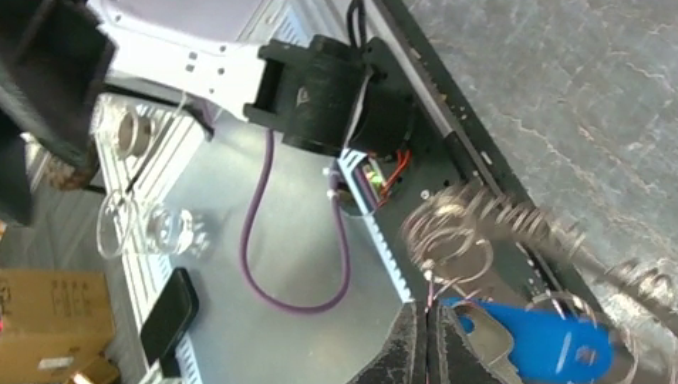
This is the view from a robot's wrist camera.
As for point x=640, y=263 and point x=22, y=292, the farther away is point x=22, y=292.
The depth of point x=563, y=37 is 46.7 cm.
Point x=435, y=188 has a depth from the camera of 53.2 cm.
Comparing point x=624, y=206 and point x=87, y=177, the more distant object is point x=87, y=177.
